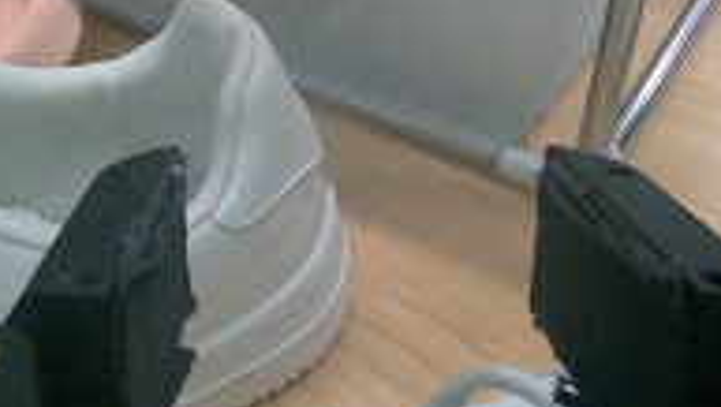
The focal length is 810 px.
Input: Along the viewing direction, how far away is the spot at pixel 218,240?
Output: 18.8 cm
Input: How far does the camera sit from the spot at pixel 319,20?
Output: 36.0 cm
Input: Let me know the depth of the spot at pixel 659,386.
Output: 7.8 cm
